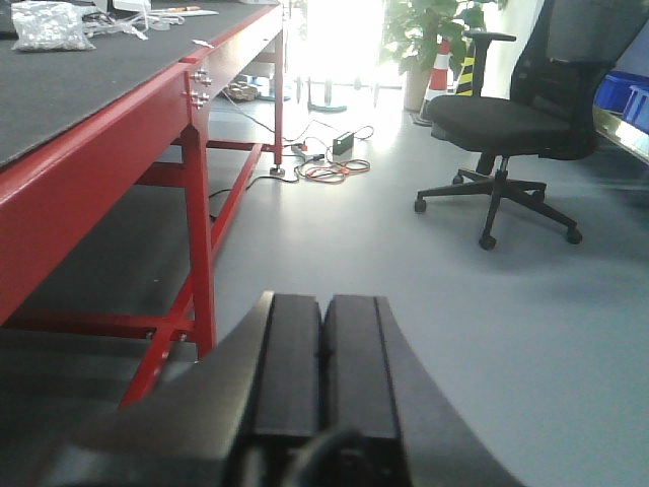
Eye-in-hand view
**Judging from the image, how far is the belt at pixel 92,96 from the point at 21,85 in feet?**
0.4 ft

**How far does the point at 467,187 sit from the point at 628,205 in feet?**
2.9 ft

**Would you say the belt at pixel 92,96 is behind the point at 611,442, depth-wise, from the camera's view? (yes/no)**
no

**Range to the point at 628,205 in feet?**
7.9 ft

